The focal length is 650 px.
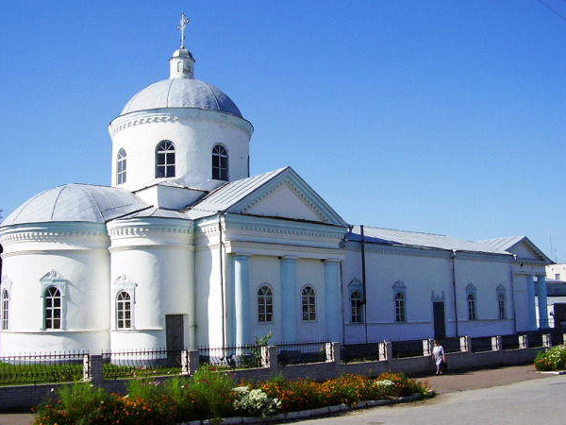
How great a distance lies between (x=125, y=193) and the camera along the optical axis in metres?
24.2

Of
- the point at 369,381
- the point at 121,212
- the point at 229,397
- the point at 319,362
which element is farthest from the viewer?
the point at 121,212

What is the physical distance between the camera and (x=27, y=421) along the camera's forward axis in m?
12.8

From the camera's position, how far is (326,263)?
23830 millimetres

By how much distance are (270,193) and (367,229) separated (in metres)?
10.2

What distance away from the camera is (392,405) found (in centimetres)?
1560

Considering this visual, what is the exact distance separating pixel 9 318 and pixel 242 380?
9820 millimetres

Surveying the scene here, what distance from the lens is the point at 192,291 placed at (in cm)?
2185

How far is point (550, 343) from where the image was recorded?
27.9m

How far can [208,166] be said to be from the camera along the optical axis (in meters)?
25.2

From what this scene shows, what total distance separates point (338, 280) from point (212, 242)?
5195mm

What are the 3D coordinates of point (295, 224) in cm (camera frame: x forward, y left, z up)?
(2263, -44, -41)

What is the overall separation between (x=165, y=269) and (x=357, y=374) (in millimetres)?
6899

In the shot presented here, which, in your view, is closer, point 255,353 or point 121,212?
point 255,353

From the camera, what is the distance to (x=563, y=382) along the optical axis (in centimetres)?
1902

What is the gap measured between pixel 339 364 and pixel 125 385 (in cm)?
665

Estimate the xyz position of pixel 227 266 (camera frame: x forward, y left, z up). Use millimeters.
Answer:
(20921, 1767, -1736)

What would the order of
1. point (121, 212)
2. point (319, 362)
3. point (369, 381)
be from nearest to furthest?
point (369, 381) → point (319, 362) → point (121, 212)

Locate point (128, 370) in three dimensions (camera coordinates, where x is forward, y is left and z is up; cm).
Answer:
(1624, 384, -393)

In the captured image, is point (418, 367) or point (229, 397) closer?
point (229, 397)

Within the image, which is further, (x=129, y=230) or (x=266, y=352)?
(x=129, y=230)

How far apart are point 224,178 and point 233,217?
5.05 m

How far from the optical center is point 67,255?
21367 millimetres
